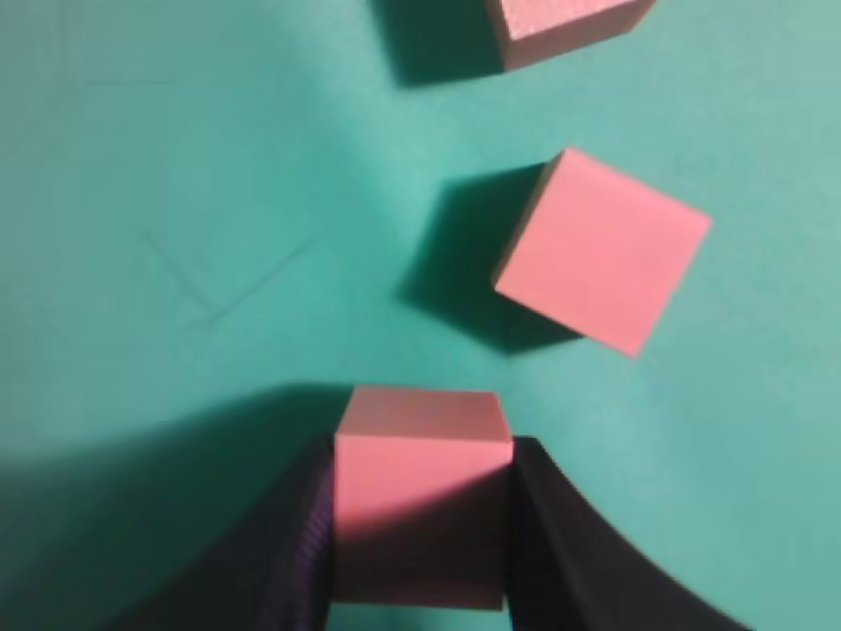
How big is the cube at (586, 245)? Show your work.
Physical span ~ 3.1 cm
Endpoints: (525, 215), (674, 289)
Apparent span = sqrt((674 - 525)**2 + (289 - 215)**2) = 166 px
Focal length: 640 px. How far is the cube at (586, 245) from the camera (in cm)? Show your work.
Distance from the camera = focal length * physical span / apparent span = 640 * 3.1 / 166 = 12.0 cm
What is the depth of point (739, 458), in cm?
15.5
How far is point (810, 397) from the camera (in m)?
0.152
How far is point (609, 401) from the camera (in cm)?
15.5
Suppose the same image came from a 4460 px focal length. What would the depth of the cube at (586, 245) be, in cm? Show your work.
Distance from the camera = focal length * physical span / apparent span = 4460 * 3.1 / 166 = 83.3 cm
